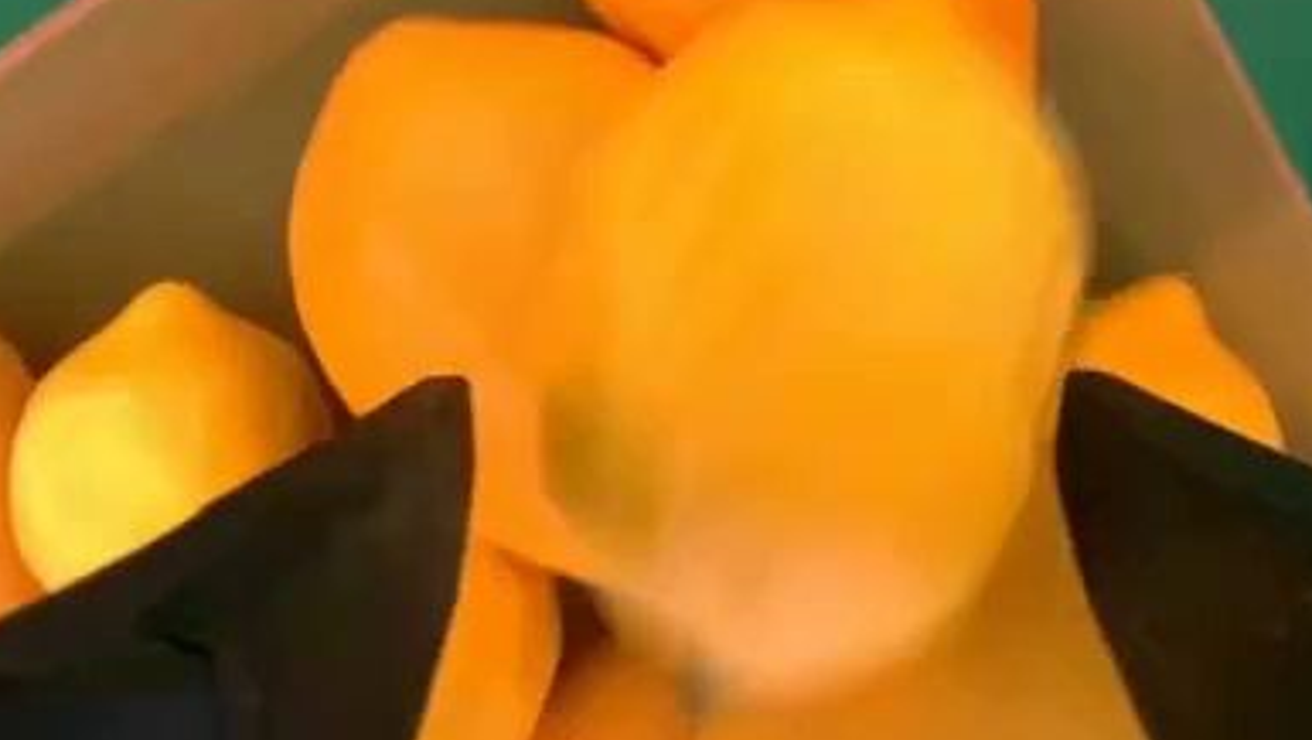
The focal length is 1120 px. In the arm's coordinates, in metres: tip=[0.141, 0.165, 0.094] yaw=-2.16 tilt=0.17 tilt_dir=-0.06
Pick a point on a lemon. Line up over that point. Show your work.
Lemon: pixel (812, 352)
Where the gripper would land: (780, 405)
Error right in the picture ~ 0.003 m
Error up in the picture ~ 0.006 m
Picture right, in the arm's axes = (cos(yaw), sin(yaw)) = (cos(-2.16), sin(-2.16)) = (-0.556, -0.831)
Picture up, in the arm's axes = (-sin(yaw), cos(yaw)) = (0.831, -0.556)
Move = error right * picture right + error up * picture up = 0.003 * (-0.556, -0.831) + 0.006 * (0.831, -0.556) = (0.003, -0.006) m
New position = tip + move = (0.141, 0.165) + (0.003, -0.006) = (0.144, 0.159) m
Length of the move = sqrt(0.003**2 + (-0.006)**2) = 0.007 m
Lined up before moving (within 0.02 m)? 0.007 < 0.02, so yes
